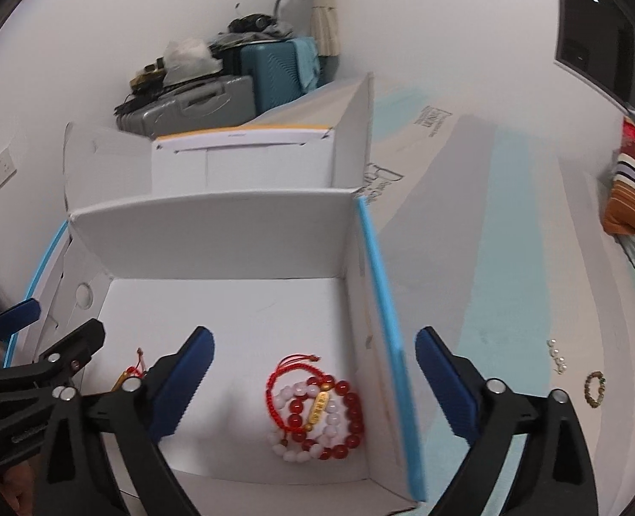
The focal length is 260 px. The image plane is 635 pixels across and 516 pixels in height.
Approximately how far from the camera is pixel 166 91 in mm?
580

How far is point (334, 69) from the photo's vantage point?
103.7 cm

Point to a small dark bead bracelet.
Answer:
(594,389)

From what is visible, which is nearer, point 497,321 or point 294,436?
point 294,436

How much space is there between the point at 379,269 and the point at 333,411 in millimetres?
135

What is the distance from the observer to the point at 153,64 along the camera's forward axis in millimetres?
520

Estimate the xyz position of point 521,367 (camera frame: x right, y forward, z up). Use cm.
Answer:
(23.6, 21.5, -12.7)

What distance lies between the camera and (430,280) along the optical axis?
0.307 metres

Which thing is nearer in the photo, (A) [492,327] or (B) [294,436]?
(B) [294,436]

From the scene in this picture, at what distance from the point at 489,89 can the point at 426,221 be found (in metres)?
0.872

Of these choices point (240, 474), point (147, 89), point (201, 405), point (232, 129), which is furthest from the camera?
point (147, 89)

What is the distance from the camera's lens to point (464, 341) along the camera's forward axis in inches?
9.69

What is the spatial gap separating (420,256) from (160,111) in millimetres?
704

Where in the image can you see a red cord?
[319, 412]

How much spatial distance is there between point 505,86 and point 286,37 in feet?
2.962

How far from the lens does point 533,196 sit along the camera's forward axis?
0.491 meters

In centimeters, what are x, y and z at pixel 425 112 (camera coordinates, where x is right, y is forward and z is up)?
(38.5, 77.9, 52.2)

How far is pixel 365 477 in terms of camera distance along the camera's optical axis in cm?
16.2

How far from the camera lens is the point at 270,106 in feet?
2.809

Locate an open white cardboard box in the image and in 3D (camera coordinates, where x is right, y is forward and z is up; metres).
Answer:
(226, 233), at (-0.089, 0.244, 0.024)
